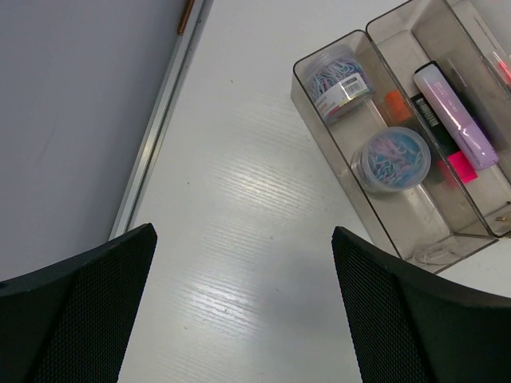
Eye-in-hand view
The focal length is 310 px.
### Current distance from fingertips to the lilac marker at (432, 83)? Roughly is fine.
About 28 centimeters from the lilac marker.

